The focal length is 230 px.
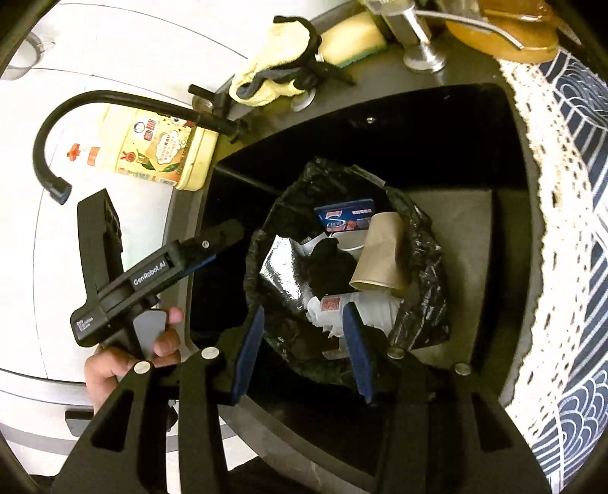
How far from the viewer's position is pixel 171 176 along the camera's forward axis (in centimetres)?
32.1

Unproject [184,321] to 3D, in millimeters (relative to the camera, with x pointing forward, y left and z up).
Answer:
(358, 202, -120)

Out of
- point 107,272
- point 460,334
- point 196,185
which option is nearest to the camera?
point 107,272

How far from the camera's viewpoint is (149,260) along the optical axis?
0.391 ft

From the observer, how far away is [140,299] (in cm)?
11.8

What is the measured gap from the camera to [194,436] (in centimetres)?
4.2

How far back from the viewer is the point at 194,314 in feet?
1.142

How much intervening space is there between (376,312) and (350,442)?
0.138m

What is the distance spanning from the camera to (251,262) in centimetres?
33.0

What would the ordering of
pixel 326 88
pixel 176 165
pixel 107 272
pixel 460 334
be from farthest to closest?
pixel 176 165 > pixel 460 334 > pixel 326 88 > pixel 107 272

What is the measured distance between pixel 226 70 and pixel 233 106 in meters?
0.071

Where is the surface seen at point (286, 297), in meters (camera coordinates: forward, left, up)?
(0.322, 0.020, -0.062)

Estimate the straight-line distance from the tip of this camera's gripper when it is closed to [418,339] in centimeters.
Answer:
9.9

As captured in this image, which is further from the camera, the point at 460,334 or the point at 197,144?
the point at 197,144

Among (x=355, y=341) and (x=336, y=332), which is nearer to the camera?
(x=355, y=341)

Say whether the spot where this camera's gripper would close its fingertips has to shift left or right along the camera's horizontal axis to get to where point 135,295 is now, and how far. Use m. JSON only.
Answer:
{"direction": "left", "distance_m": 0.102}

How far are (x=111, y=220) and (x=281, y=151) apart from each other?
21.6 centimetres

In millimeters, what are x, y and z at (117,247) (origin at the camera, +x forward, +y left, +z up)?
(160, 162, 4)

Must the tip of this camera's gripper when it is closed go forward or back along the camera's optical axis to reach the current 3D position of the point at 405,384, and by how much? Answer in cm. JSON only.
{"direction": "back", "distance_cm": 6.8}

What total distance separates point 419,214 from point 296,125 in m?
0.153

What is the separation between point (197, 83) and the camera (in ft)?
0.995

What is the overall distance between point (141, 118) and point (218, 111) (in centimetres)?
13.5

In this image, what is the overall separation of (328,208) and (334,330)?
6.39 inches

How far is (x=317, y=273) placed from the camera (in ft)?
0.941

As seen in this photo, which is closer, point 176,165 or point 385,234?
point 385,234

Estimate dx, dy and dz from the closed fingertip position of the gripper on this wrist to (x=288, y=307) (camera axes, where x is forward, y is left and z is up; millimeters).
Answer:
(197, 18, -41)

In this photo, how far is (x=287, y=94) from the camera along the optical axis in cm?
22.4
